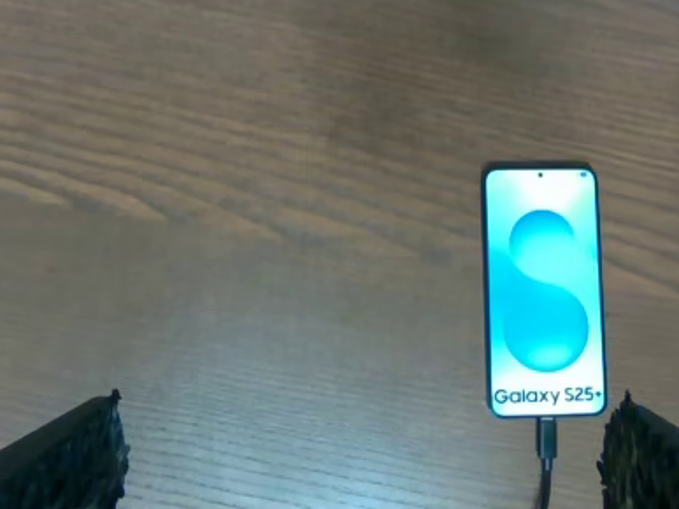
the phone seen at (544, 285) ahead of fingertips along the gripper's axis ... 240 mm
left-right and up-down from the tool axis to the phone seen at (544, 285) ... right 110 mm, then down 116 mm
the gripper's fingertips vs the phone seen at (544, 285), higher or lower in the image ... lower
